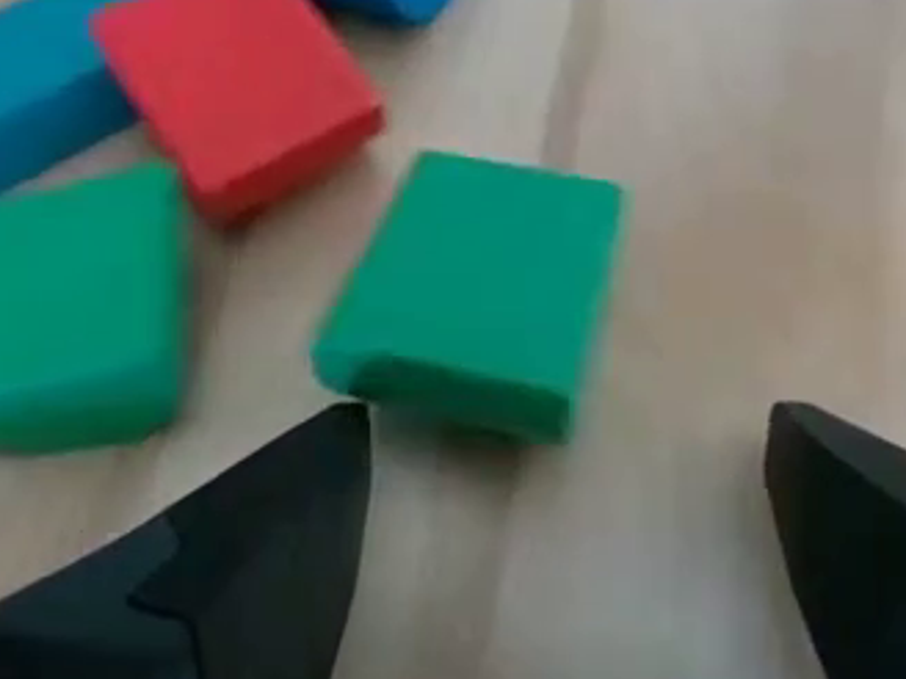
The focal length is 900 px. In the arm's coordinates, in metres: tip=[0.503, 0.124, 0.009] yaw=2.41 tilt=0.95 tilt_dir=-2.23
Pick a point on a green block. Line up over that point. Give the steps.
Green block: at (459, 332)
Where the gripper would land: (570, 434)
Gap right in the picture ~ -0.013 m
Gap up in the picture ~ 0.008 m
Picture right, in the arm's axes = (cos(yaw), sin(yaw)) = (cos(2.41), sin(2.41)) = (-0.744, 0.668)
Picture up, in the arm's axes = (-sin(yaw), cos(yaw)) = (-0.668, -0.744)
Move = gap right * picture right + gap up * picture up = -0.013 * (-0.744, 0.668) + 0.008 * (-0.668, -0.744) = (0.004, -0.015) m
New position = tip + move = (0.503, 0.124) + (0.004, -0.015) = (0.507, 0.109) m
Length of the move = sqrt(0.004**2 + (-0.015)**2) = 0.016 m
Lined up already (within 0.02 m)? 0.016 < 0.02, so yes
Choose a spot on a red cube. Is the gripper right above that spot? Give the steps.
Red cube: at (249, 89)
Where the gripper would land: (570, 434)
Gap right in the picture ~ -0.043 m
Gap up in the picture ~ 0.049 m
Picture right, in the arm's axes = (cos(yaw), sin(yaw)) = (cos(2.41), sin(2.41)) = (-0.744, 0.668)
Picture up, in the arm's axes = (-sin(yaw), cos(yaw)) = (-0.668, -0.744)
Move = gap right * picture right + gap up * picture up = -0.043 * (-0.744, 0.668) + 0.049 * (-0.668, -0.744) = (-0.001, -0.065) m
New position = tip + move = (0.503, 0.124) + (-0.001, -0.065) = (0.502, 0.059) m
Length of the move = sqrt((-0.001)**2 + (-0.065)**2) = 0.065 m
Lined up (within 0.02 m)? 0.065 >= 0.02, so no
